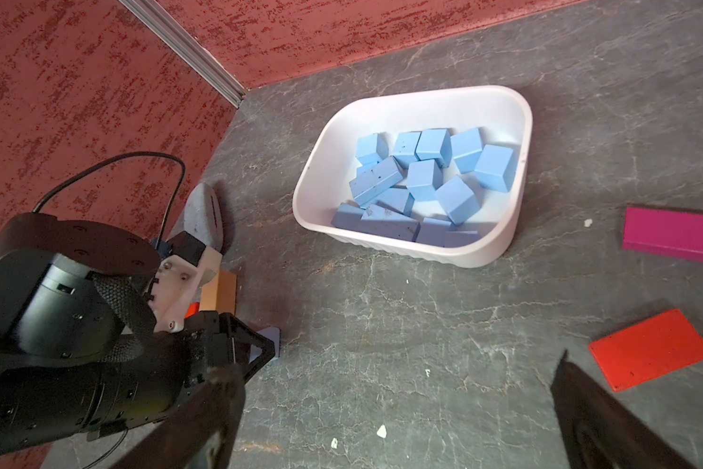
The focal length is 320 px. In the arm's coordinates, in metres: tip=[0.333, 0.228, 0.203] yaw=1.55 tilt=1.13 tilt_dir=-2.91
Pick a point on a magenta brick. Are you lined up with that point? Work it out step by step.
Magenta brick: pixel (679, 235)
Where the gripper would land if it went straight down: (517, 419)
Error right in the picture ≈ 0.135 m
Error up in the picture ≈ 0.101 m
Picture right, in the arm's axes = (cos(yaw), sin(yaw)) = (cos(1.55), sin(1.55)) = (0.021, 1.000)
Picture up, in the arm's axes = (-sin(yaw), cos(yaw)) = (-1.000, 0.021)
Move = error right × picture right + error up × picture up = 0.135 × (0.021, 1.000) + 0.101 × (-1.000, 0.021) = (-0.098, 0.137) m
New position = tip + move = (0.333, 0.228) + (-0.098, 0.137) = (0.235, 0.365) m
Length of the move = √((-0.098)² + 0.137²) = 0.168 m
Lined up (within 0.02 m)? 0.168 ≥ 0.02, so no
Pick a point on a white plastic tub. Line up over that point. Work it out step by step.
White plastic tub: pixel (492, 109)
Where the gripper would land if it went straight down: (517, 419)
Error right in the picture ≈ 0.036 m, ignoring height (the point only appears left of the landing spot because of the viewpoint)
Error up in the picture ≈ 0.243 m
Picture right, in the arm's axes = (cos(yaw), sin(yaw)) = (cos(1.55), sin(1.55)) = (0.021, 1.000)
Picture up, in the arm's axes = (-sin(yaw), cos(yaw)) = (-1.000, 0.021)
Move = error right × picture right + error up × picture up = 0.036 × (0.021, 1.000) + 0.243 × (-1.000, 0.021) = (-0.242, 0.041) m
New position = tip + move = (0.333, 0.228) + (-0.242, 0.041) = (0.091, 0.269) m
Length of the move = √((-0.242)² + 0.041²) = 0.245 m
Lined up to begin with (within 0.02 m)? 0.245 ≥ 0.02, so no
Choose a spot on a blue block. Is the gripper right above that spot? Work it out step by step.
Blue block: pixel (496, 168)
Where the gripper would land if it went straight down: (517, 419)
Error right in the picture ≈ 0.026 m, ignoring height (the point only appears left of the landing spot because of the viewpoint)
Error up in the picture ≈ 0.186 m
Picture right, in the arm's axes = (cos(yaw), sin(yaw)) = (cos(1.55), sin(1.55)) = (0.021, 1.000)
Picture up, in the arm's axes = (-sin(yaw), cos(yaw)) = (-1.000, 0.021)
Move = error right × picture right + error up × picture up = 0.026 × (0.021, 1.000) + 0.186 × (-1.000, 0.021) = (-0.185, 0.030) m
New position = tip + move = (0.333, 0.228) + (-0.185, 0.030) = (0.148, 0.258) m
Length of the move = √((-0.185)² + 0.030²) = 0.187 m
Lined up (within 0.02 m)? 0.187 ≥ 0.02, so no
